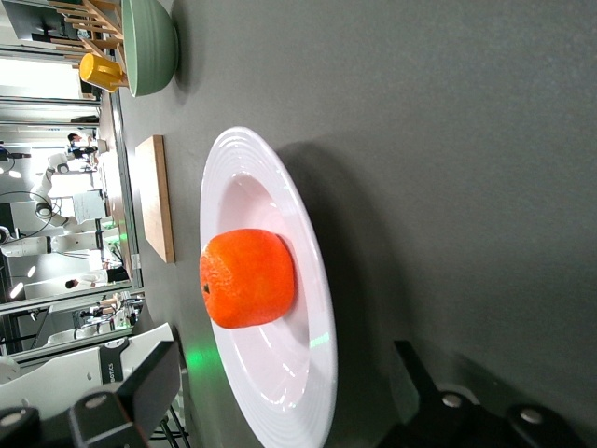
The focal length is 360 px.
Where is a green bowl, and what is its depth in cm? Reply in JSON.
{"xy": [147, 28], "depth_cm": 42.6}
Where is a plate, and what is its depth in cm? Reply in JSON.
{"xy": [281, 363], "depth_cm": 25.6}
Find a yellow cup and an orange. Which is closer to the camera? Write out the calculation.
Yellow cup: at (100, 72), depth ≈ 84.0 cm
Orange: at (245, 263), depth ≈ 22.3 cm
Comparison: 22.3 < 84.0
Closer: orange
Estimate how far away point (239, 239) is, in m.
0.233
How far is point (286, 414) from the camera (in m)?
0.224
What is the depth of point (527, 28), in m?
0.108
